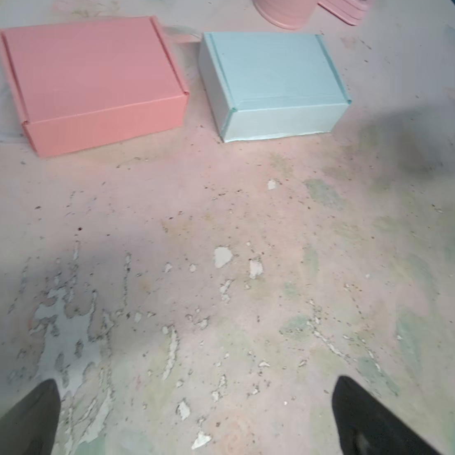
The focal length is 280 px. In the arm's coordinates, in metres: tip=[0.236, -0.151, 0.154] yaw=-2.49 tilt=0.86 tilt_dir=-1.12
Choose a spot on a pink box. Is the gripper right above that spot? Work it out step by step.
Pink box: pixel (95, 80)
Going straight down, the gripper lands at: (149, 365)
Gap right in the picture: about -0.066 m
Gap up in the picture: about 0.228 m
Picture right, in the arm's axes = (cos(yaw), sin(yaw)) = (cos(-2.49), sin(-2.49)) = (-0.795, -0.606)
Picture up, in the arm's axes = (-sin(yaw), cos(yaw)) = (0.606, -0.795)
Move = gap right * picture right + gap up * picture up = -0.066 * (-0.795, -0.606) + 0.228 * (0.606, -0.795) = (0.191, -0.141) m
Target = tip + move = (0.236, -0.151) + (0.191, -0.141) = (0.427, -0.292) m
Distance to move = sqrt(0.191^2 + (-0.141)^2) = 0.237 m
Lined up (within 0.02 m)? 0.237 >= 0.02, so no
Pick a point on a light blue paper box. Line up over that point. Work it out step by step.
Light blue paper box: pixel (276, 92)
Going straight down, the gripper lands at: (149, 365)
Gap right in the picture: about 0.119 m
Gap up in the picture: about 0.254 m
Picture right, in the arm's axes = (cos(yaw), sin(yaw)) = (cos(-2.49), sin(-2.49)) = (-0.795, -0.606)
Picture up, in the arm's axes = (-sin(yaw), cos(yaw)) = (0.606, -0.795)
Move = gap right * picture right + gap up * picture up = 0.119 * (-0.795, -0.606) + 0.254 * (0.606, -0.795) = (0.059, -0.274) m
Target = tip + move = (0.236, -0.151) + (0.059, -0.274) = (0.295, -0.425) m
Distance to move = sqrt(0.059^2 + (-0.274)^2) = 0.280 m
Lined up already (within 0.02 m)? 0.280 >= 0.02, so no
